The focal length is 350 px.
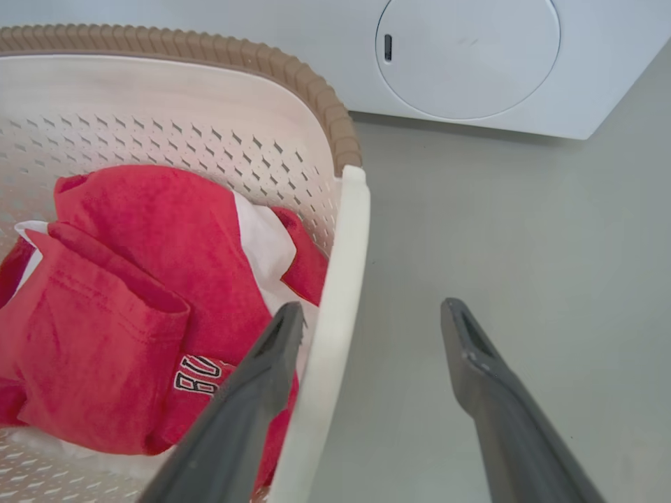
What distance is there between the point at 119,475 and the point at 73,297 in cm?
10.8

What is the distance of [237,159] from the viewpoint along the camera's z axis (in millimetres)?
199

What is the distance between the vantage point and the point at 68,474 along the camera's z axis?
19.7 centimetres

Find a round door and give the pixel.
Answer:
(467, 55)

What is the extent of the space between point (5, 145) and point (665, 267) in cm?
45.4

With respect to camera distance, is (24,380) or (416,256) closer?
(24,380)

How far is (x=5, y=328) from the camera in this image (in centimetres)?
19.6

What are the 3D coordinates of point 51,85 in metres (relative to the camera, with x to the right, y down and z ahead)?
(-0.151, -0.088, 0.199)

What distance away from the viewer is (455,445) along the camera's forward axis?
0.21m

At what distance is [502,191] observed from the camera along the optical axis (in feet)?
0.90

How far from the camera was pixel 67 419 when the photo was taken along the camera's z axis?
18.4 cm

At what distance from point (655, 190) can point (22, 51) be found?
422 mm

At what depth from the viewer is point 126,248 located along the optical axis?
0.20 meters

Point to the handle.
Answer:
[349,230]

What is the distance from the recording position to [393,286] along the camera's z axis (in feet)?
0.85

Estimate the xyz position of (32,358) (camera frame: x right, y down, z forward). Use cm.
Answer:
(-16.1, 5.7, 18.8)

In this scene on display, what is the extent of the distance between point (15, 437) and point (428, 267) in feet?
0.97

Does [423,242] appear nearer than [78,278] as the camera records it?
No
